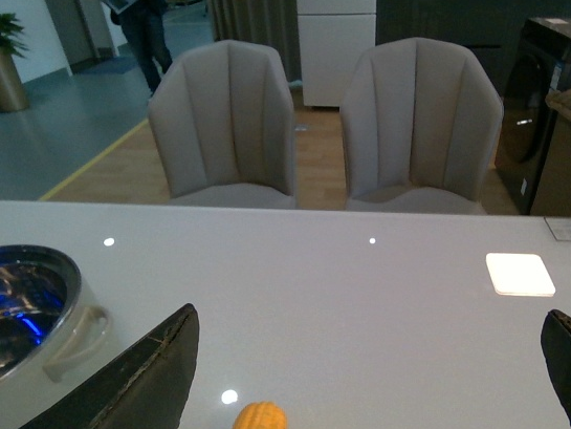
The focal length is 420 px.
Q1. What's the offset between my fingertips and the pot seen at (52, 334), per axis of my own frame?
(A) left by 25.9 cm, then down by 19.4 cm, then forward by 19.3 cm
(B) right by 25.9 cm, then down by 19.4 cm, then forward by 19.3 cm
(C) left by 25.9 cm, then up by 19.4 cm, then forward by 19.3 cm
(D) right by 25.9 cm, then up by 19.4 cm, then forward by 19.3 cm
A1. A

